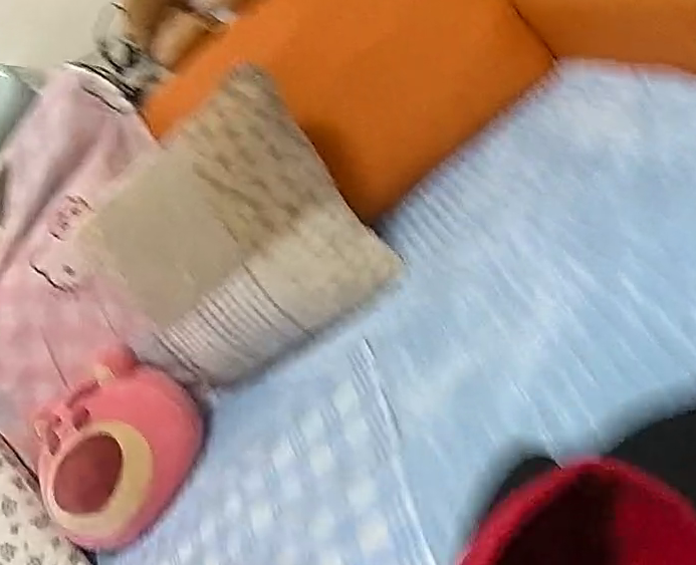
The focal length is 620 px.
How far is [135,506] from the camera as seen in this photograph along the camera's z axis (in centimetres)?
86.0

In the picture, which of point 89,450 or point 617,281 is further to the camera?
point 89,450

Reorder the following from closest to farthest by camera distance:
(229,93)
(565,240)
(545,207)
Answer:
1. (565,240)
2. (545,207)
3. (229,93)

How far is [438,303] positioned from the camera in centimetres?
70.9

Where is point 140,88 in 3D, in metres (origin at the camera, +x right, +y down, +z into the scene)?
(-0.390, -0.374, 1.072)

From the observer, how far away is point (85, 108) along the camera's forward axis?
102.0 cm

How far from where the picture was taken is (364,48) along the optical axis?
0.900 metres

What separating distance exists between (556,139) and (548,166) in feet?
0.174

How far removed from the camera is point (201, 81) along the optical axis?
97.0 centimetres

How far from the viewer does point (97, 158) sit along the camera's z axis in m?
1.028

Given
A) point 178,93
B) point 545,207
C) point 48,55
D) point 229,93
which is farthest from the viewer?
point 48,55

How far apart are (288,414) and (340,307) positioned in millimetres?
160

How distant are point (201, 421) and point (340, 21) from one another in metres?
0.652

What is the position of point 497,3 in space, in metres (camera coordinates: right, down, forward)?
(0.207, -0.445, 0.875)

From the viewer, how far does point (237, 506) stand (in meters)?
0.715

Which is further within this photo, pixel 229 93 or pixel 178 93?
pixel 178 93

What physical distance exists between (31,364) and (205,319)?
42.2cm

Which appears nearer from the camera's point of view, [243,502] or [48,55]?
[243,502]

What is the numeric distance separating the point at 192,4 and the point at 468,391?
2.890 feet

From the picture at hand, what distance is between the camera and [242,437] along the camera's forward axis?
84.8 centimetres

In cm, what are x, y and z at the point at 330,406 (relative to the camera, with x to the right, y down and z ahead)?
(-2.0, 14.3, 70.6)

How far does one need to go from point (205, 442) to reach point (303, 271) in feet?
1.100

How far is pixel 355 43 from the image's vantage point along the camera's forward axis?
90.2 centimetres
